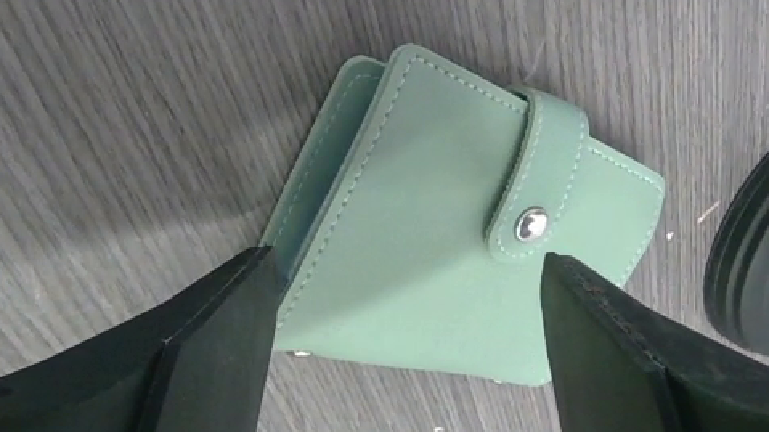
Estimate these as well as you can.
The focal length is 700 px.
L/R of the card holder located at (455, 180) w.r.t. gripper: Right.
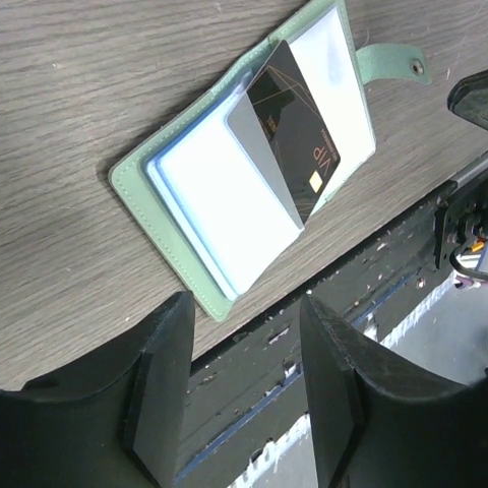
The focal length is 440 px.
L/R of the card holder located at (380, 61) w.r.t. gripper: Right.
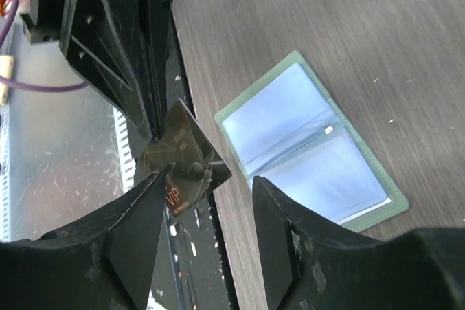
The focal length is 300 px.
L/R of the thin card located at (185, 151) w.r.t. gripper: Left.
